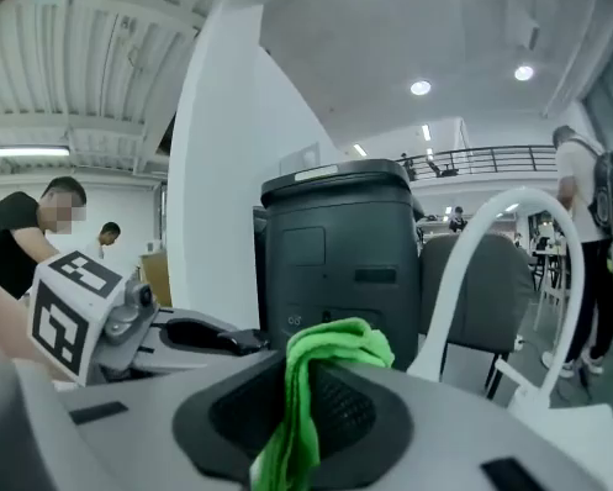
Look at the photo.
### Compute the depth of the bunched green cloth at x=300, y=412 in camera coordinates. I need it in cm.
8.4

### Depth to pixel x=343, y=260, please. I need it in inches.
21.1

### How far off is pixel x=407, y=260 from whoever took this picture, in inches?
19.6

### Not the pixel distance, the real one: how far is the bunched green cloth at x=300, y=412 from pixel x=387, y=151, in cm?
631.3

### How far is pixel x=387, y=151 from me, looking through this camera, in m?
5.103

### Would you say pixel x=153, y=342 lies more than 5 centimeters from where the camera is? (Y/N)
Y.

